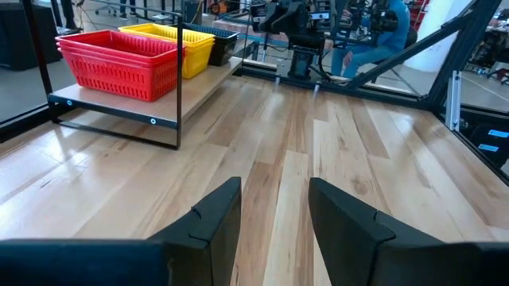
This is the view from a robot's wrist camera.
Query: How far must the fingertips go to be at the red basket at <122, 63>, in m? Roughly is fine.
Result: 0.33 m
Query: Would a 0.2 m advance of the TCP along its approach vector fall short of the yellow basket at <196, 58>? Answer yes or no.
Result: yes
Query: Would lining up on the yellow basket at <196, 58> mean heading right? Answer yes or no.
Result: no
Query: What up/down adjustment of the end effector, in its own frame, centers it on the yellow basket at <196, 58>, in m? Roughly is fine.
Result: up: 0.04 m
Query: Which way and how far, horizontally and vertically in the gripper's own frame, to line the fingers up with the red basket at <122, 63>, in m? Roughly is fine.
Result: left: 0.19 m; up: 0.04 m
